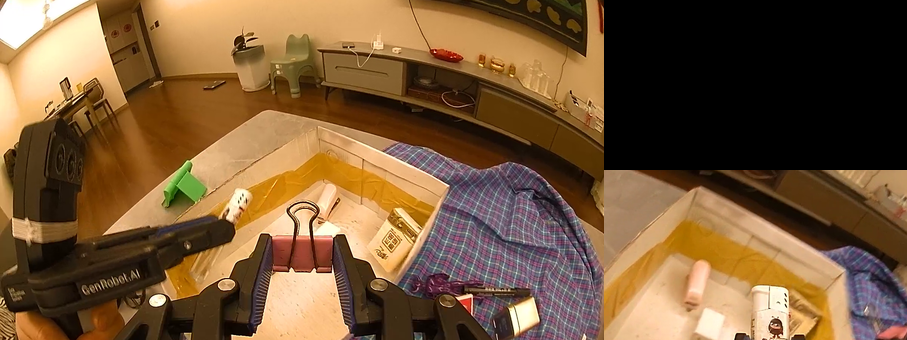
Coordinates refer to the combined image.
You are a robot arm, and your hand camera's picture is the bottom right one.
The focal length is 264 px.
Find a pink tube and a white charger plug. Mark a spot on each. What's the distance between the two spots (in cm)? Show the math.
Pink tube: at (697, 286), depth ≈ 31.8 cm
White charger plug: at (707, 328), depth ≈ 29.7 cm
Gap across the image ≈ 5.1 cm
Depth gap = 31.8 − 29.7 = 2.1 cm
Distance = √(gap across the image² + depth gap²) = √(5.1² + 2.1²) = 5.5 cm
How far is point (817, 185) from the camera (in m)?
1.452
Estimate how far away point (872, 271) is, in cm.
60.3
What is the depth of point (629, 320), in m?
0.271
